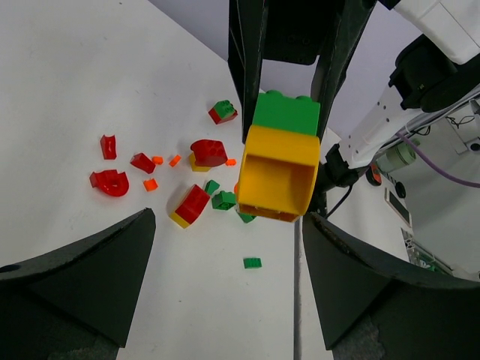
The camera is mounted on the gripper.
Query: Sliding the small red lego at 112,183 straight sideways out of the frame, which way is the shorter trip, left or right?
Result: Left.
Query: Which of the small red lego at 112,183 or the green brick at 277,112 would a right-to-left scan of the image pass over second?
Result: The small red lego.
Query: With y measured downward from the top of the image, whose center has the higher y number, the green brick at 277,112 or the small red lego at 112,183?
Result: The small red lego.
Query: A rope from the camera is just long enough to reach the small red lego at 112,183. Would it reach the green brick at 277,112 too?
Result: Yes.
